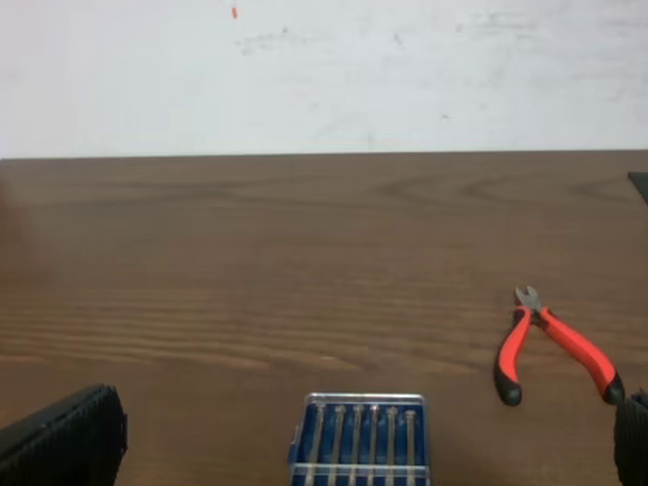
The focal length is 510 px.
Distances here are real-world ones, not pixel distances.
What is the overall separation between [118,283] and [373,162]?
1.009 feet

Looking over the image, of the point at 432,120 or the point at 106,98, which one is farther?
the point at 106,98

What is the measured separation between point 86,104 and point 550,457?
0.64 metres

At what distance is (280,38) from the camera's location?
1.858 feet

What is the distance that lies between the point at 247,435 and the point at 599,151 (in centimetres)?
50.2

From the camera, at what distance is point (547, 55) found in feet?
1.71

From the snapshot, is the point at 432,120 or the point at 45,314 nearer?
the point at 45,314

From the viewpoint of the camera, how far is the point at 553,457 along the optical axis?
0.26 metres

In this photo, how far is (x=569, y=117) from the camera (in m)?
0.55

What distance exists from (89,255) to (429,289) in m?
0.31

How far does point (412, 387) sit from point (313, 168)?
34.5 cm

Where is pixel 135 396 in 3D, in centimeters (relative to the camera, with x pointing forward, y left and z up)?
(32.9, 11.7, -9.7)

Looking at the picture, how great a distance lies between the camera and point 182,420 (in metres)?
0.31

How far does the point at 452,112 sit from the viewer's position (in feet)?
1.88

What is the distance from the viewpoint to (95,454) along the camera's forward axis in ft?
0.30

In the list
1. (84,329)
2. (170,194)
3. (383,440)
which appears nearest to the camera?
(383,440)

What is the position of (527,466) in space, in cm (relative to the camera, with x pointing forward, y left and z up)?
(25.3, -10.6, -11.6)

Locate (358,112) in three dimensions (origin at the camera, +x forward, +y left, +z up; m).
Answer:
(0.595, -0.042, 0.154)

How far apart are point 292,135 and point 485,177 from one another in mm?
240

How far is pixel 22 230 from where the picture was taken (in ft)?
1.77

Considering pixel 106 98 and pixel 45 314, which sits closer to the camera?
pixel 45 314

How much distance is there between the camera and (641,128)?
1.775 feet

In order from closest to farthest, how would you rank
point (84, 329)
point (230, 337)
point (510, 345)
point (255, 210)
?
point (510, 345) < point (230, 337) < point (84, 329) < point (255, 210)
